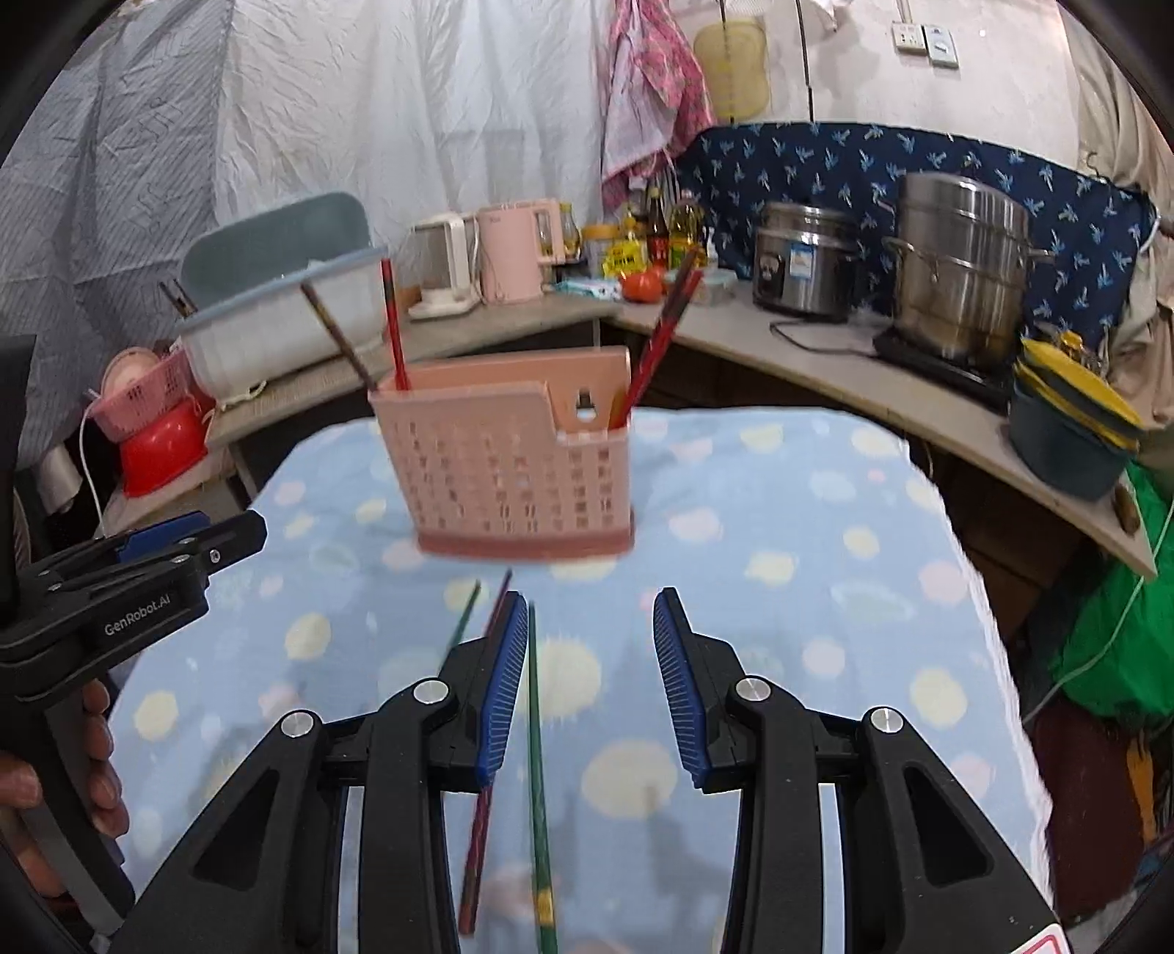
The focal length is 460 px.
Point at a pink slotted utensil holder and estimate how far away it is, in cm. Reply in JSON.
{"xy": [507, 459], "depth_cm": 31.1}
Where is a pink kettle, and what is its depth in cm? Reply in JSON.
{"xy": [519, 240], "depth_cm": 87.9}
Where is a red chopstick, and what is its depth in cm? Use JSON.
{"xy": [389, 286], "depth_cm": 32.2}
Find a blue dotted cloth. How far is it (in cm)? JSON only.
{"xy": [800, 538], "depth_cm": 34.9}
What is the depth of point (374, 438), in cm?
52.6
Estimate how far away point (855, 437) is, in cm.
45.2
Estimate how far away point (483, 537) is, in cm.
35.7
